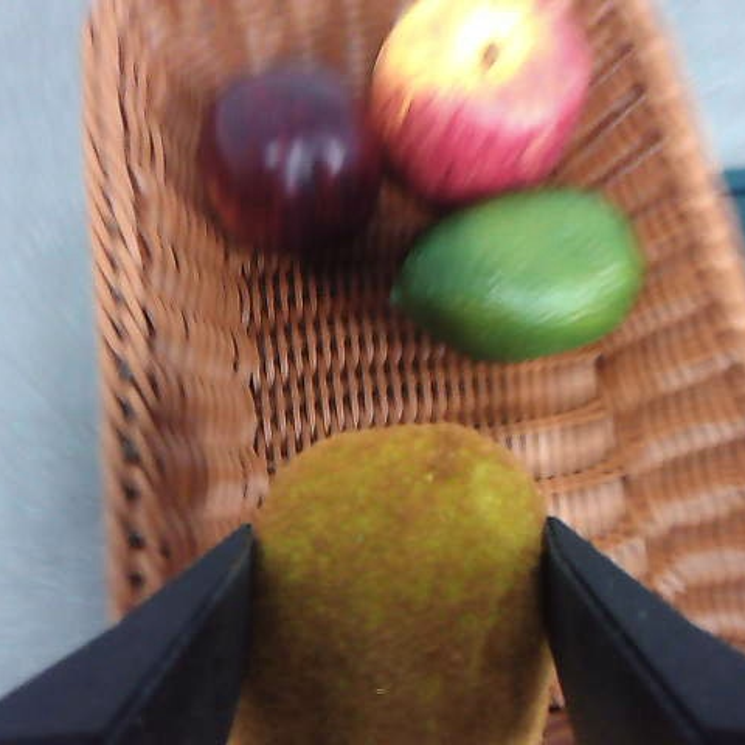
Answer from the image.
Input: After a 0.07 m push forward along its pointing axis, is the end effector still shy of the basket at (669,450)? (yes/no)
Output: Yes.
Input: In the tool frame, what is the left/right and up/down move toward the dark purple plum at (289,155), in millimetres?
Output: left: 35; up: 58
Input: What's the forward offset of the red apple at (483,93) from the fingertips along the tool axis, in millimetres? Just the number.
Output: 127
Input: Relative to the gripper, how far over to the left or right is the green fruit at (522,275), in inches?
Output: right: 1.4
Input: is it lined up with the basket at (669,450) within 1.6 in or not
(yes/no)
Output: No.
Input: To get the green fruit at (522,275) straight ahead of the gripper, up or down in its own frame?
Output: up
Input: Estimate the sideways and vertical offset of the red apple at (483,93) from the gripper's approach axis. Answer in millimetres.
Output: right: 24; up: 75
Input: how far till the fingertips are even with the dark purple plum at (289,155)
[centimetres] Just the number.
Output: 11.7
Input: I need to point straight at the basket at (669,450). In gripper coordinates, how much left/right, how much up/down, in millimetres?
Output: right: 88; down: 35
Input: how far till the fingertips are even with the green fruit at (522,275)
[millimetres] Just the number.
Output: 109
